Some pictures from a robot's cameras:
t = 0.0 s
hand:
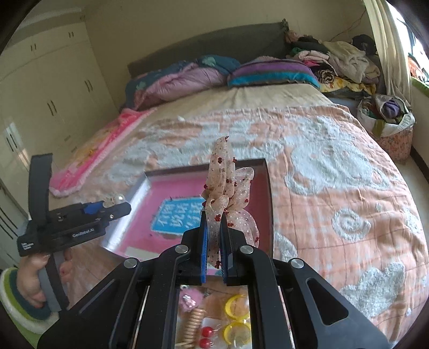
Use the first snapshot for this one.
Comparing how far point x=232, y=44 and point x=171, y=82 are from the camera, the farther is point x=232, y=44.
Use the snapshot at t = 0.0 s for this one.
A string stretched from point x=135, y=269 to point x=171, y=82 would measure 134.8 cm.
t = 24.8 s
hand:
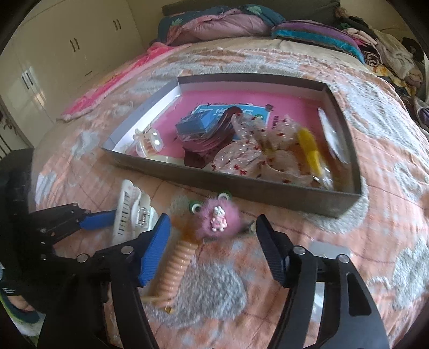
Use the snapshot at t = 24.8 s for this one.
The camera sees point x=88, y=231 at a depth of 16.2 cm.
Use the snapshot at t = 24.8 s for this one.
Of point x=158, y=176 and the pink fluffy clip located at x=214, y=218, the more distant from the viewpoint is point x=158, y=176.
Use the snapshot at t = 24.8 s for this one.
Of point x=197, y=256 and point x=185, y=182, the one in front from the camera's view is point x=197, y=256.
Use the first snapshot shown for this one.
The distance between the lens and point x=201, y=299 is 17.0 cm.
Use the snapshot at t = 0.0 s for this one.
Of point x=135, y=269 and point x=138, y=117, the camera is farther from point x=138, y=117.
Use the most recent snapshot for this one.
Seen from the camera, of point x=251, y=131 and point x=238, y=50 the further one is point x=238, y=50.
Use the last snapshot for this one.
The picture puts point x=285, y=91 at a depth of 24.4 cm.
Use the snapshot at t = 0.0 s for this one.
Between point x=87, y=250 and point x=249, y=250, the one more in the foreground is point x=249, y=250.
